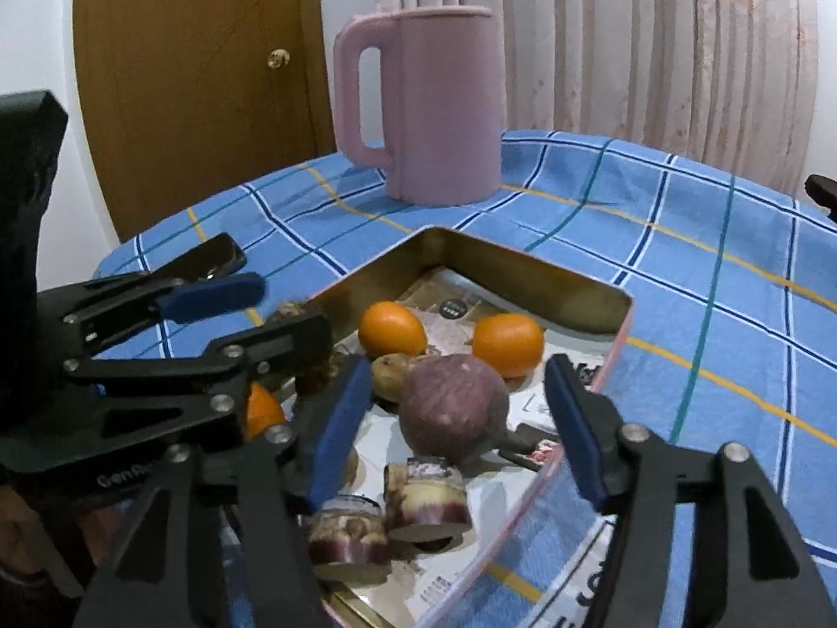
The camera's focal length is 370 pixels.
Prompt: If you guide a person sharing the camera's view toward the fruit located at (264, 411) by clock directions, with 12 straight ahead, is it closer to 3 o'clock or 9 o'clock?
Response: 9 o'clock.

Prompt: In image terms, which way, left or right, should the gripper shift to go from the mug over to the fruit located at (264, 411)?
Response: Left.

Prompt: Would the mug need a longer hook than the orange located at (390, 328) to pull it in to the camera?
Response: Yes.

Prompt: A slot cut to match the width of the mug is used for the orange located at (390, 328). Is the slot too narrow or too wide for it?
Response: Too wide.

